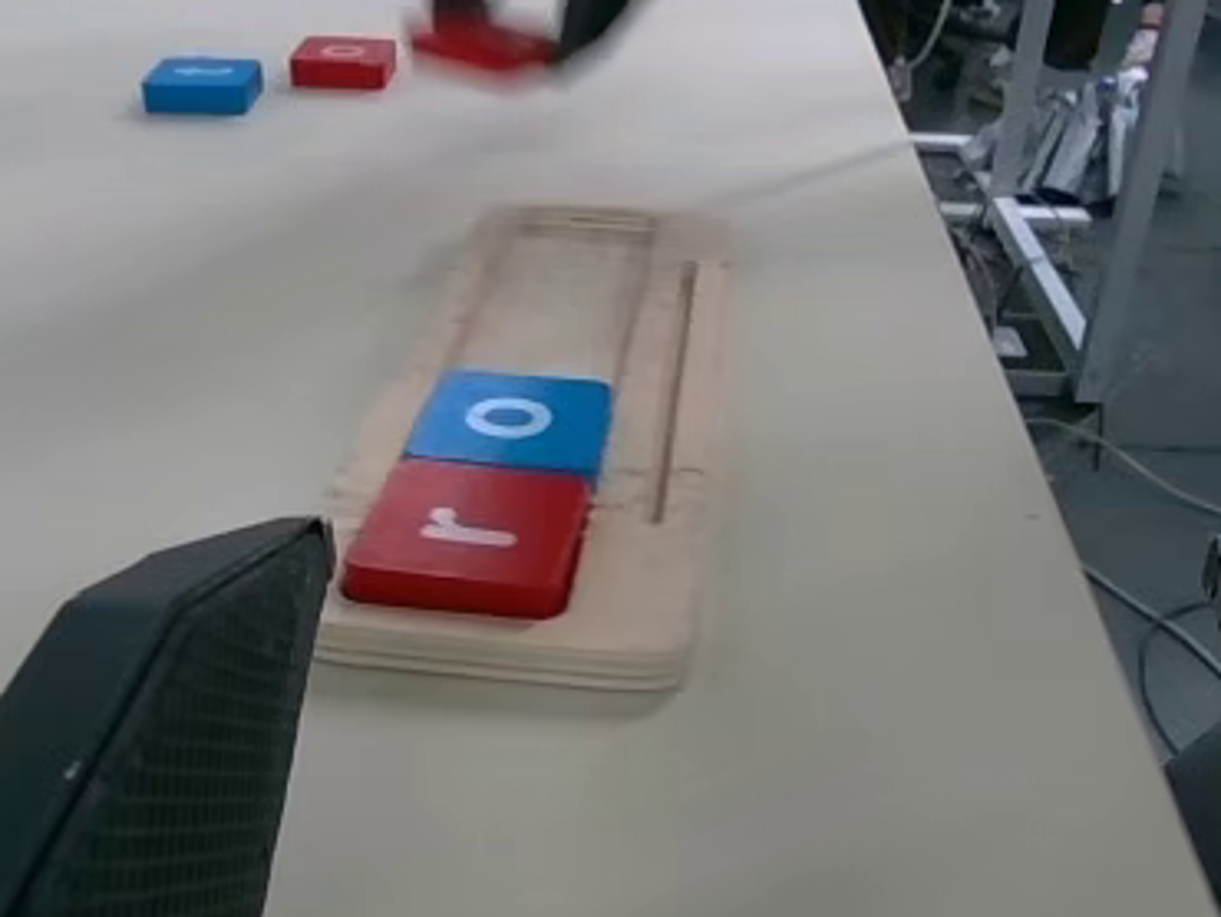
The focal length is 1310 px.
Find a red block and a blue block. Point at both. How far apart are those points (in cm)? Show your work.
Red block: at (460, 539), depth ≈ 18.5 cm
Blue block: at (490, 417), depth ≈ 21.4 cm
Offset in the image plane ≈ 1.9 cm
Depth offset = 21.4 - 18.5 = 2.9 cm
Total distance = √(offset in the image plane² + depth offset²) = √(1.9² + 2.9²) = 3.5 cm
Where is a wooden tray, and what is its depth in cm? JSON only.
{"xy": [562, 291], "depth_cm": 27.4}
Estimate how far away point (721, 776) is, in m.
0.164
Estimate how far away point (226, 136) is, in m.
0.359
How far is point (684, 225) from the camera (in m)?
0.304
